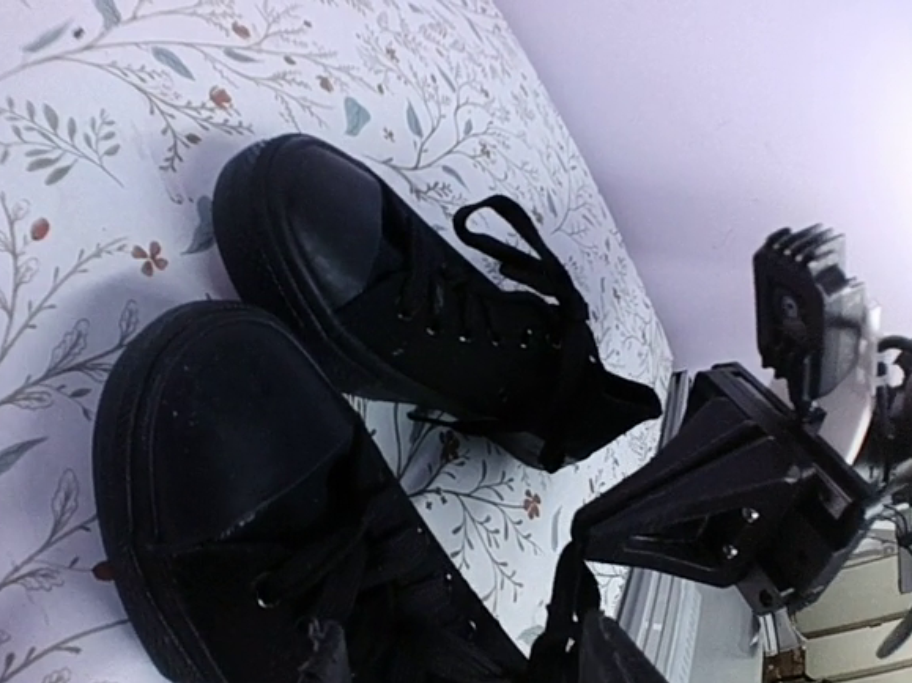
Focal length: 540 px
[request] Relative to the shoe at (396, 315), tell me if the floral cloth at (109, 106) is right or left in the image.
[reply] left
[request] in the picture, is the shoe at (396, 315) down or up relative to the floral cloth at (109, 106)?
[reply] down
